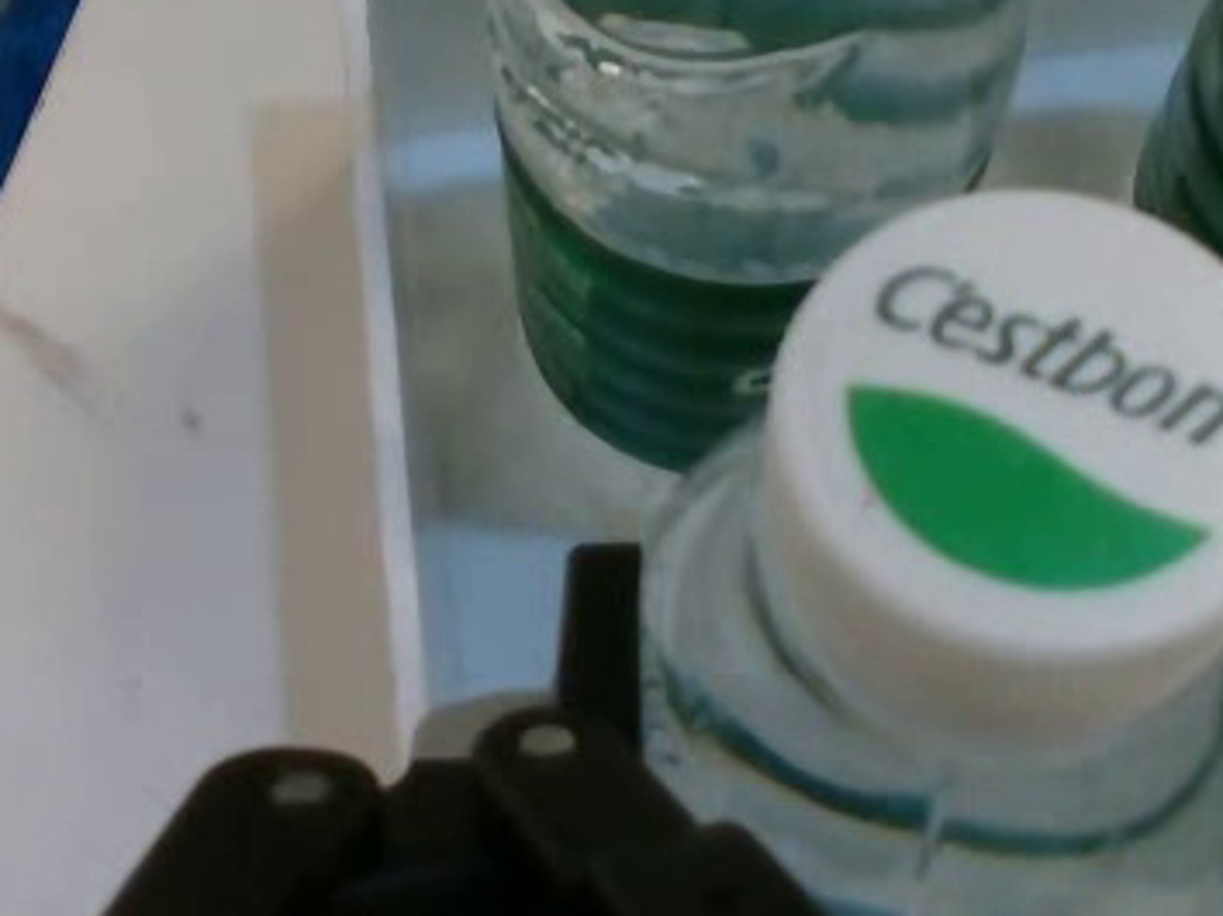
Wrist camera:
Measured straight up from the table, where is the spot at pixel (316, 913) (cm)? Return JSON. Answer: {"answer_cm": 17.7}
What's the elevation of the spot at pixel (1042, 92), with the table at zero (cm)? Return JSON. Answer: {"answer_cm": 0.0}
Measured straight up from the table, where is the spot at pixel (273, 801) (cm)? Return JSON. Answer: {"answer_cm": 17.4}
